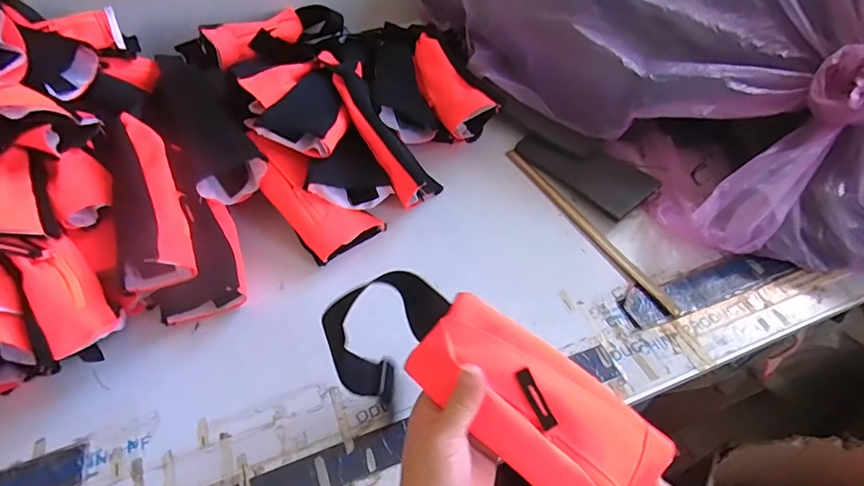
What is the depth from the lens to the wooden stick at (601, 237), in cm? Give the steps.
Edge pixels: (508, 151), (679, 316)
True size across the view ≈ 32.7 cm
Apparent size = sqrt((679 - 508)^2 + (316 - 151)^2) = 238 px
Focal length ≈ 470 px
Depth = focal length * true size / apparent size = 470 * 32.7 / 238 = 64.6 cm
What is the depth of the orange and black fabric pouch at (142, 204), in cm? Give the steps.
Edge pixels: (126, 112), (156, 290)
True size across the view ≈ 21.2 cm
Apparent size = sqrt((156 - 126)^2 + (290 - 112)^2) = 181 px
Depth = focal length * true size / apparent size = 470 * 21.2 / 181 = 55.0 cm
